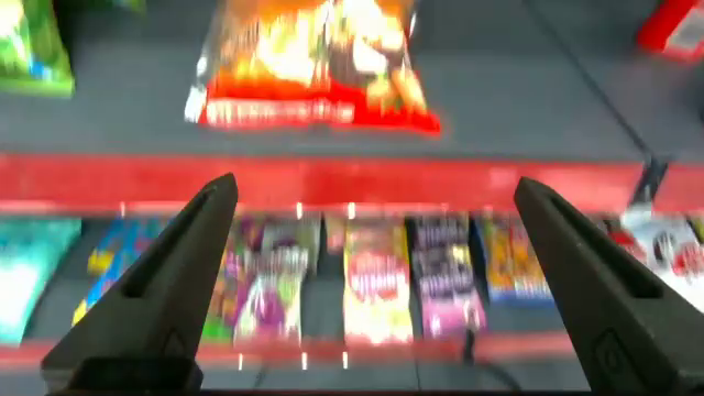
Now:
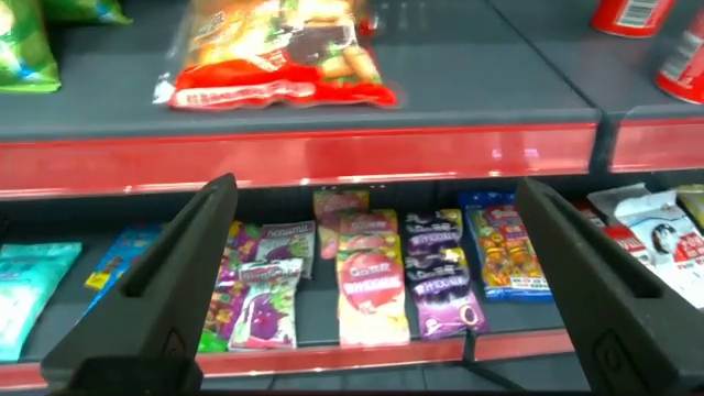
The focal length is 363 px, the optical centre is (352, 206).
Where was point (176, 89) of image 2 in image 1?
[206, 104]
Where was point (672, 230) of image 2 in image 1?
[673, 238]
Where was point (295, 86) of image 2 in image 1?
[335, 108]
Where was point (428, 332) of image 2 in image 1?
[431, 328]
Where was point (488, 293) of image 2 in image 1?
[491, 292]
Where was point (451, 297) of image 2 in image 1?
[455, 294]
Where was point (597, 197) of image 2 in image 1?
hidden
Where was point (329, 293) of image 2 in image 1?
[336, 283]
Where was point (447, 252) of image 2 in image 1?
[452, 248]
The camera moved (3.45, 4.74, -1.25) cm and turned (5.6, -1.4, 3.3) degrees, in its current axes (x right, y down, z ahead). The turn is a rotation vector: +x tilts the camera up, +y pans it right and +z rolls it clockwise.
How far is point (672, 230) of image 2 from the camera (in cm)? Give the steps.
In image 1: (673, 238)
Lens distortion: small
Without the rotation = (673, 238) rotated by (-5.6, 1.4, -3.3) degrees = (695, 256)
Parallax in y = 256 - 230 = 26 px
Pixels from centre = 256 - 206 = 50 px
Depth = (focal length * move down - pixels from centre * move ahead) / parallax = (363 * 4.74 - 50 * (-1.25)) / 26 = (1720.62 - (-62.5)) / 26 = 1783.12 / 26 = 68.6 cm
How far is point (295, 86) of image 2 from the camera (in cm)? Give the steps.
In image 1: (335, 108)
Lens distortion: small
Without the rotation = (335, 108) rotated by (-5.6, 1.4, -3.3) degrees = (340, 146)
Parallax in y = 146 - 86 = 60 px
Pixels from centre = 146 - 206 = -60 px
Depth = (focal length * move down - pixels from centre * move ahead) / parallax = (363 * 4.74 - (-60) * (-1.25)) / 60 = (1720.62 - 75) / 60 = 1645.62 / 60 = 27.4 cm
